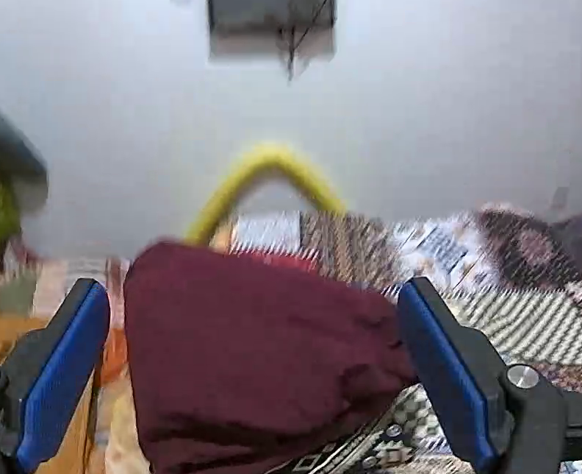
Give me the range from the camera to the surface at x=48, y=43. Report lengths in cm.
about 128.3 cm
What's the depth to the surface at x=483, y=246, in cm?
about 85.6 cm
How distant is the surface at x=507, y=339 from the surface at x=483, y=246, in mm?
about 240 mm
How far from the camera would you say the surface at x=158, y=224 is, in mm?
about 1643 mm
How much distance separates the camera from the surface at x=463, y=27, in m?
about 1.363 m
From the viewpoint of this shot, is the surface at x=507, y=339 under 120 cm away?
yes
